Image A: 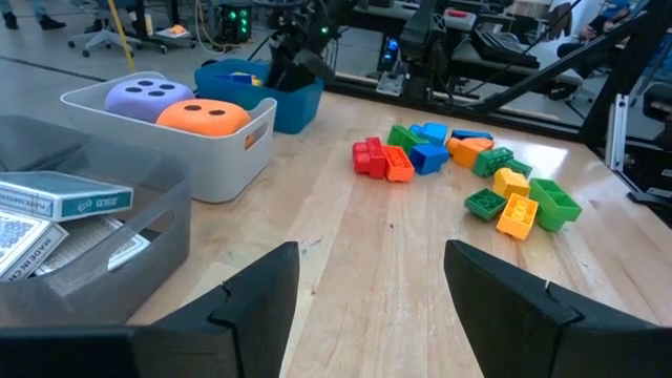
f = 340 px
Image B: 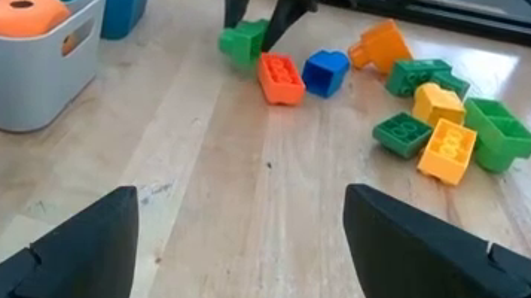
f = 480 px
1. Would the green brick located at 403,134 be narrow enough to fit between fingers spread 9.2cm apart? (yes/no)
Yes.
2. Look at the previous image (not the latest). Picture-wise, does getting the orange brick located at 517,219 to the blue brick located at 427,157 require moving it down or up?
Up.
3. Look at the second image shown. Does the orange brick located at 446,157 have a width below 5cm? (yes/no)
Yes.
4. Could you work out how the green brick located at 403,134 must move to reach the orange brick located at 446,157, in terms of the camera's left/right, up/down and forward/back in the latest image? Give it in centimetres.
2.4cm right, then 1.7cm down, then 2.5cm back.
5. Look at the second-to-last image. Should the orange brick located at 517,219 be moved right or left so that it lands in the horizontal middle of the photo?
Left.
